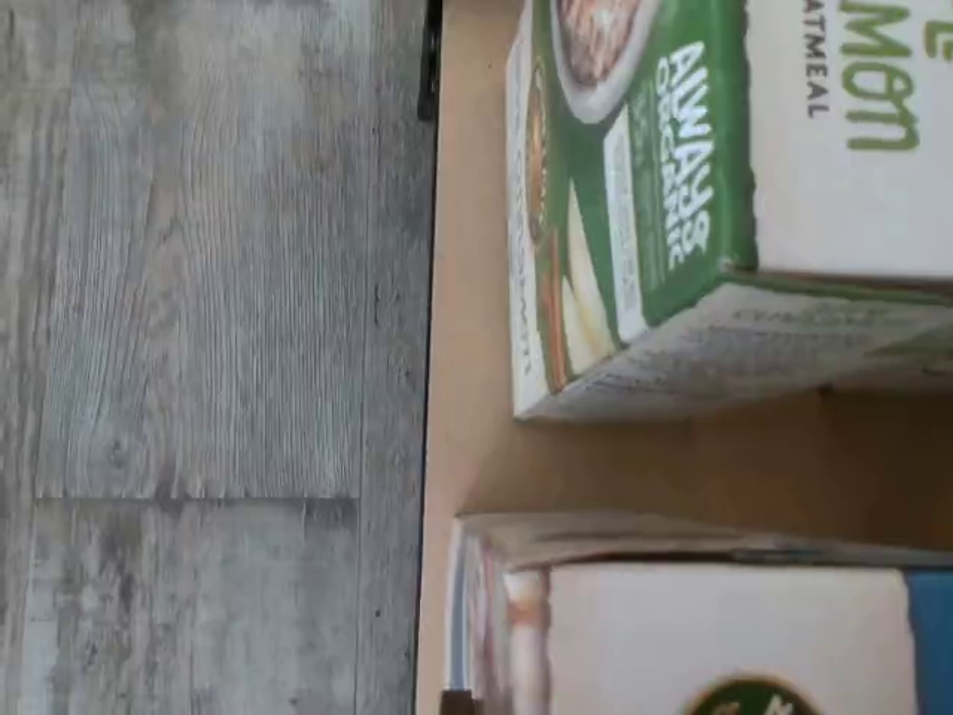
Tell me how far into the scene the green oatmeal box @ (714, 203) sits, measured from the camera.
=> About 4.4 inches
